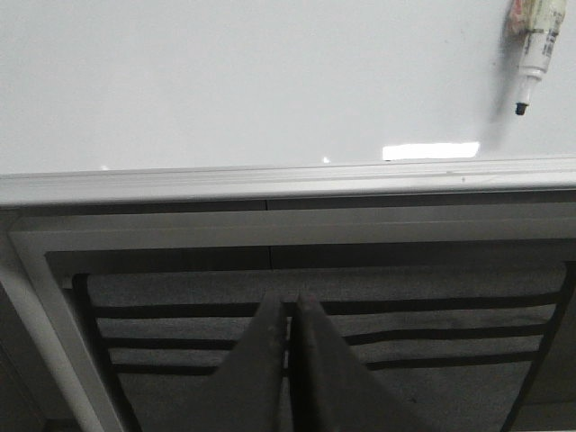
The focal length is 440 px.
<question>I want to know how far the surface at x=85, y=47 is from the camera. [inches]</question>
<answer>About 10.6 inches.</answer>
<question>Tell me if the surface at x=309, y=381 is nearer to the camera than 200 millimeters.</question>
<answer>Yes.</answer>
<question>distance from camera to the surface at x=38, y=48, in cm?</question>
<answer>About 27.0 centimeters.</answer>
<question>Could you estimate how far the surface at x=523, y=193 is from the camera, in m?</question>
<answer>About 0.280 meters.</answer>
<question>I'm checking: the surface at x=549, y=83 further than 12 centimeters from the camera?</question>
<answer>Yes.</answer>
